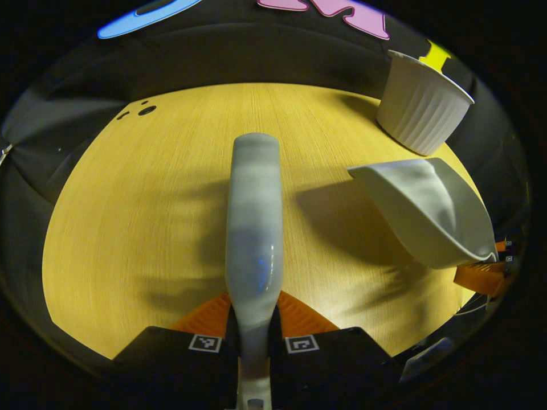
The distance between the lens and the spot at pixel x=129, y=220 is 18.2cm.
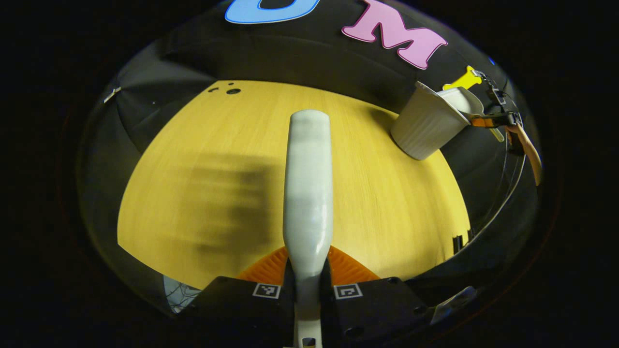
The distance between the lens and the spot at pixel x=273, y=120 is 37.7cm.
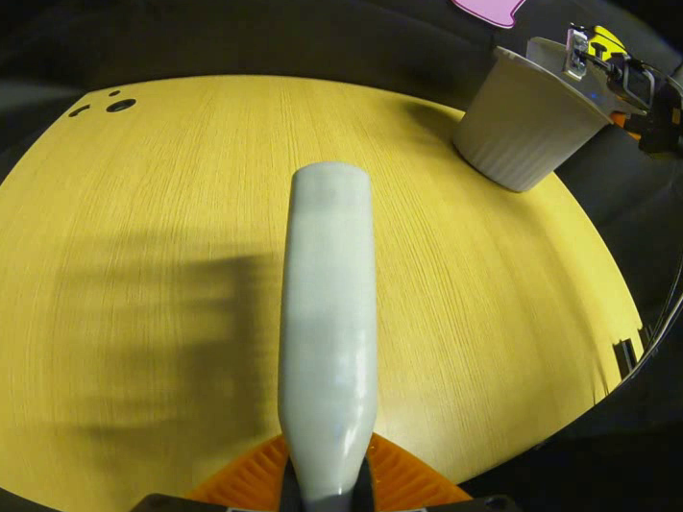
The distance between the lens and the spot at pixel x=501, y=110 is 37.8cm.
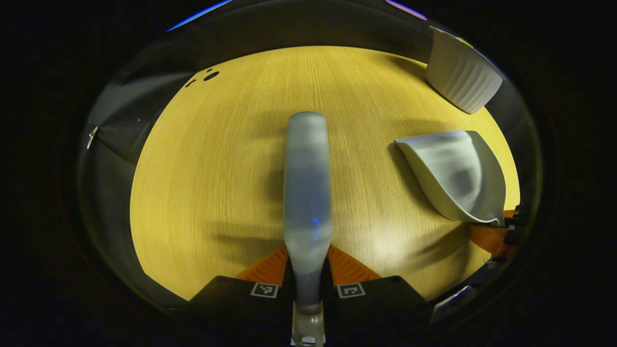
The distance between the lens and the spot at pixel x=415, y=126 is 19.0cm.
